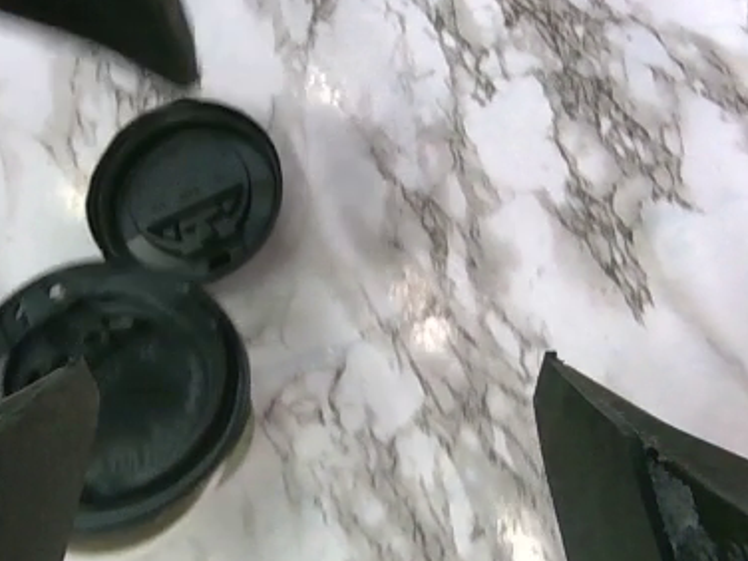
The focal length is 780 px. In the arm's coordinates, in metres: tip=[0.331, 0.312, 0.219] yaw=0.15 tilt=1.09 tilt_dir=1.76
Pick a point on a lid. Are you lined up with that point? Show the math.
Lid: at (186, 186)
Where the gripper would land, going straight down: (362, 427)
Offset right in the picture ~ -0.081 m
Offset up in the picture ~ 0.112 m
Picture right, in the arm's axes = (cos(yaw), sin(yaw)) = (cos(0.15), sin(0.15)) = (0.989, 0.149)
Picture up, in the arm's axes = (-sin(yaw), cos(yaw)) = (-0.149, 0.989)
Move = offset right * picture right + offset up * picture up = -0.081 * (0.989, 0.149) + 0.112 * (-0.149, 0.989) = (-0.097, 0.099) m
Goal = tip + move = (0.331, 0.312) + (-0.097, 0.099) = (0.234, 0.411) m
Distance to move = sqrt((-0.097)**2 + 0.099**2) = 0.139 m
Lined up (within 0.02 m)? 0.139 >= 0.02, so no
